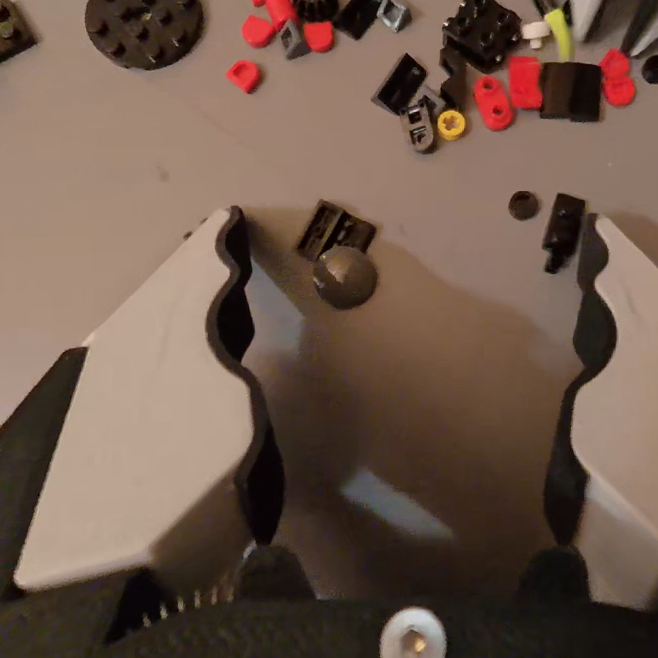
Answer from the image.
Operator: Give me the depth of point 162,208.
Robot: Estimated at 15.8 cm.
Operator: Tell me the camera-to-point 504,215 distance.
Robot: Roughly 14.3 cm from the viewpoint.
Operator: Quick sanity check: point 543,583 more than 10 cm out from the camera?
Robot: no
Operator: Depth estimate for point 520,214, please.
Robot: About 14.0 cm.
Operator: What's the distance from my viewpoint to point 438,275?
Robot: Estimated at 14.5 cm.
